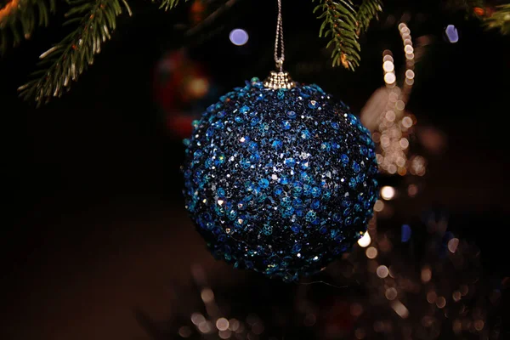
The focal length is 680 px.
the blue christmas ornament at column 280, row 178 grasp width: 8.0 cm
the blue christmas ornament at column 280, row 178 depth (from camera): 26.4 cm
